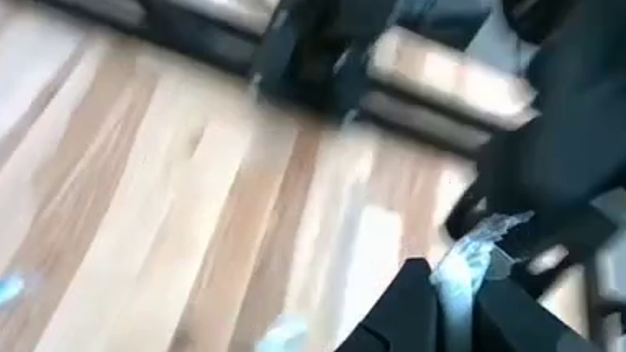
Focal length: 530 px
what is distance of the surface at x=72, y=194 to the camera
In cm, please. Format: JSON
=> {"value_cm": 48.6}
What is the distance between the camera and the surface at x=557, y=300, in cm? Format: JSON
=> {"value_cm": 54.6}
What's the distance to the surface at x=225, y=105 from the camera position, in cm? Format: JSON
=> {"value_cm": 57.7}
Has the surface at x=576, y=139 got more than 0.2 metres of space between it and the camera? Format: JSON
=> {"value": false}
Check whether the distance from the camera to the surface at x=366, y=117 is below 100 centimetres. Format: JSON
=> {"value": true}
